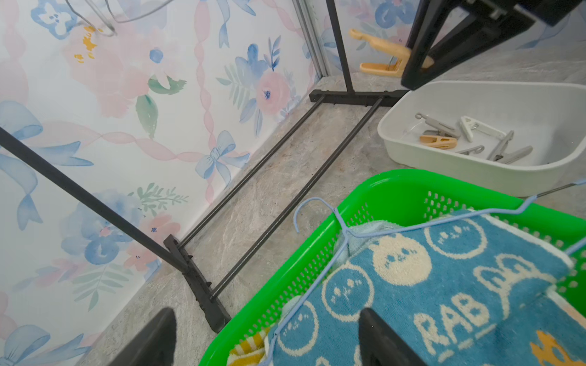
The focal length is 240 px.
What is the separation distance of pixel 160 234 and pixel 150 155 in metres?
0.18

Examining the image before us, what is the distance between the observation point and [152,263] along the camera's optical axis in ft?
1.84

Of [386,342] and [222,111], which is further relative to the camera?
[222,111]

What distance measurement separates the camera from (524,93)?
392mm

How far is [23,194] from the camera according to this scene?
38.2 centimetres

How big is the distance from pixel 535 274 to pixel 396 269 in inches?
3.69

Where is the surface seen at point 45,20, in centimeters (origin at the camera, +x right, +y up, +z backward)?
(-42.8, 26.4, -37.2)

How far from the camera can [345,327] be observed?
21.9 centimetres

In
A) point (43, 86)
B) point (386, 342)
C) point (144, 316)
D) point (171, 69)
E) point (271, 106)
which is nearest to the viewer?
point (386, 342)

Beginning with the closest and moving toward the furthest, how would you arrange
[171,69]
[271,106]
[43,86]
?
[43,86] < [171,69] < [271,106]

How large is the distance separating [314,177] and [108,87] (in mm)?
455

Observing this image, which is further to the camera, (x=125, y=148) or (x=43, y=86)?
(x=125, y=148)

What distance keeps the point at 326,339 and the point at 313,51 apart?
84.3 centimetres

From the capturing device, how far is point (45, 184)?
1.315ft

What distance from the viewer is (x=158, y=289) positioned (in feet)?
1.65

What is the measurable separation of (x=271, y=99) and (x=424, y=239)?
628mm

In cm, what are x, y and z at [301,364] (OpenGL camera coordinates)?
(0.7, -15.6, -22.1)

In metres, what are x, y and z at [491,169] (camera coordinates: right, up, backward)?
(0.249, 0.016, -0.325)

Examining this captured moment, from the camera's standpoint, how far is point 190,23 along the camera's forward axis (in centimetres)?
54.6

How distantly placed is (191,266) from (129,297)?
203 millimetres

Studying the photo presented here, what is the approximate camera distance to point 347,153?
0.54 m

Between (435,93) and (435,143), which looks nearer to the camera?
(435,143)

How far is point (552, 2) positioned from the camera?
15.2cm
